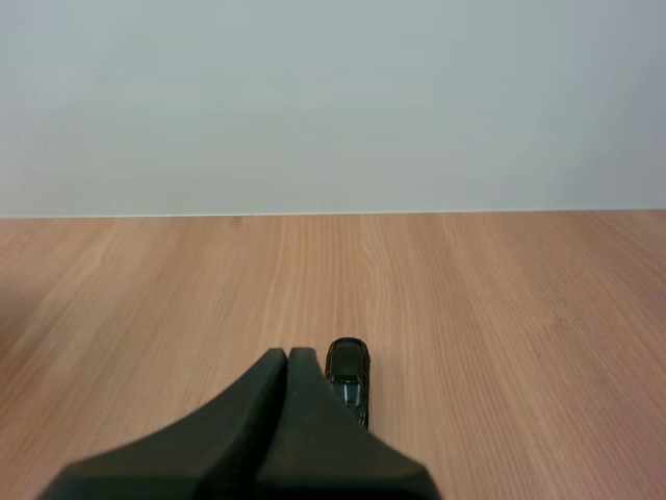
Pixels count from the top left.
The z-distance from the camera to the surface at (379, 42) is 13.1 in.
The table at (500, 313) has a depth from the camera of 12.1 in.
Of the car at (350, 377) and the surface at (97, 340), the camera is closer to the car at (350, 377).
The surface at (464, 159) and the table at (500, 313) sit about 6.4 in from each other.
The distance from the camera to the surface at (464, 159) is 15.4 in.
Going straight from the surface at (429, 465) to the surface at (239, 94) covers 12.8 in.
